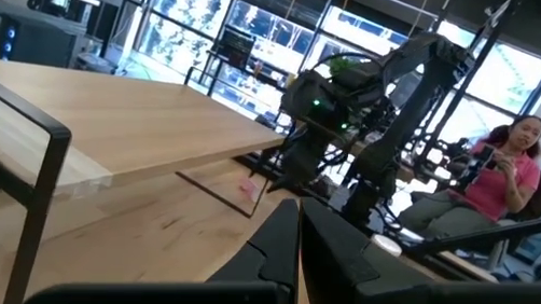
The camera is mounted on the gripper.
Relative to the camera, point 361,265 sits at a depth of 6.4 cm.
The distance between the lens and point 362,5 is 368.0 cm.
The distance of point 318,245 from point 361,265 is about 1.5 cm.
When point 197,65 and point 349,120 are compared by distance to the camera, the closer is point 349,120.
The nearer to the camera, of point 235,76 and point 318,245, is point 318,245.
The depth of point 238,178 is 71.8 cm.
